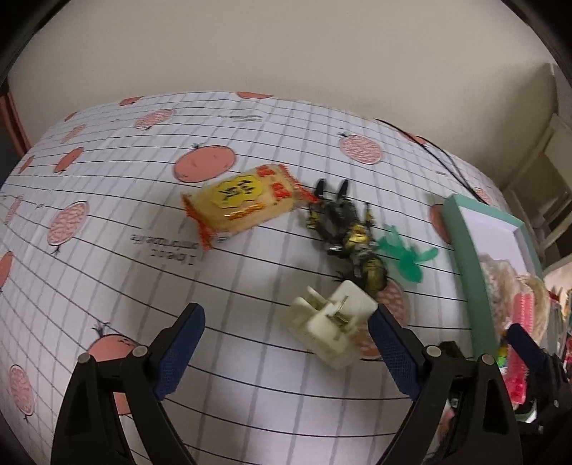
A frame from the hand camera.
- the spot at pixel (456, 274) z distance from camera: 17.0 cm
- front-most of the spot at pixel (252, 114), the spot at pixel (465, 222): the spot at pixel (465, 222)
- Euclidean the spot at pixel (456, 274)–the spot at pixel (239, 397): 21.8 cm
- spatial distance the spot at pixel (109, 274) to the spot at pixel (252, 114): 26.3 cm
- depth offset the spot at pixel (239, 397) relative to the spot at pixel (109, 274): -2.6 cm
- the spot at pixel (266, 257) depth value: 15.8 cm
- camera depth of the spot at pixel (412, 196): 21.6 cm
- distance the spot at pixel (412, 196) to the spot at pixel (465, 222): 7.0 cm
